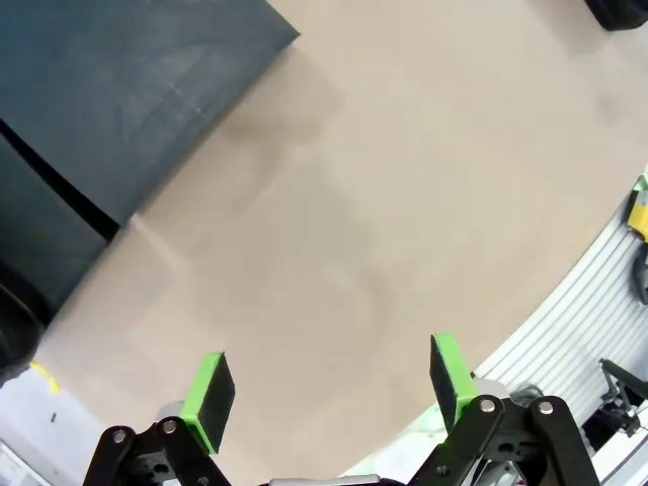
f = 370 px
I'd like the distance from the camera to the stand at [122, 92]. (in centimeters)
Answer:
~23.4 cm
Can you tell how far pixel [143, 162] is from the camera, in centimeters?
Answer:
~26.0 cm
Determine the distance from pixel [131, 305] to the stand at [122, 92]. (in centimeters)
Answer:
~21.9 cm
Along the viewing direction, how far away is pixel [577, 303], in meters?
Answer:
~0.569 m
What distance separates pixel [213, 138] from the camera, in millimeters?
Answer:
~322 mm
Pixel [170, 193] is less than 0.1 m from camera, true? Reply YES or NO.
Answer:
NO
